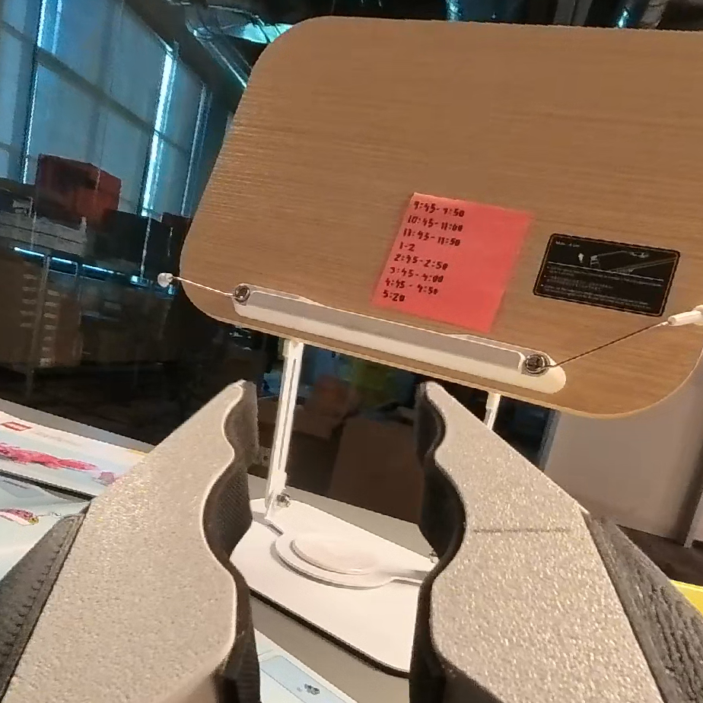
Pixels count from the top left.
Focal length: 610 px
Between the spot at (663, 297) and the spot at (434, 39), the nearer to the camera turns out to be the spot at (663, 297).
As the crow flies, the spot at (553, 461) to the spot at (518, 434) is 0.4 m.
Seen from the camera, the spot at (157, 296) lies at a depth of 4.9 m.
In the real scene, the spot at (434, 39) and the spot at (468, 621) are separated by 0.4 m, point to point.
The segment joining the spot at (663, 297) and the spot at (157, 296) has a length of 4.8 m.
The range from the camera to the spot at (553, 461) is 4.0 m.
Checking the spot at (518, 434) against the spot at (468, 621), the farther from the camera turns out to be the spot at (518, 434).
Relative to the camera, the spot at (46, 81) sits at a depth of 4.5 m.
